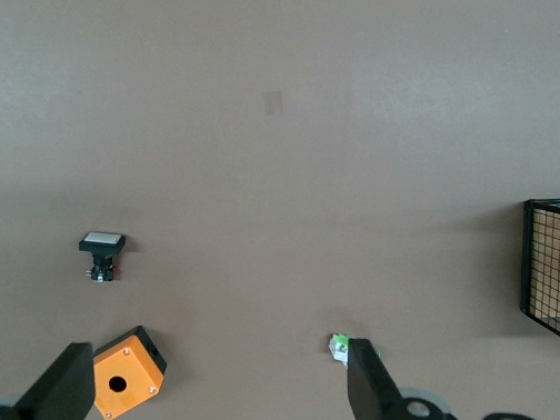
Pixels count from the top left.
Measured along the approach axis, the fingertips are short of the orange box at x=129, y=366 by 13.4 inches.
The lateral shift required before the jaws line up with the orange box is 5.4 inches to the left.
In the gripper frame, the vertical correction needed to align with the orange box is 7.3 inches down.
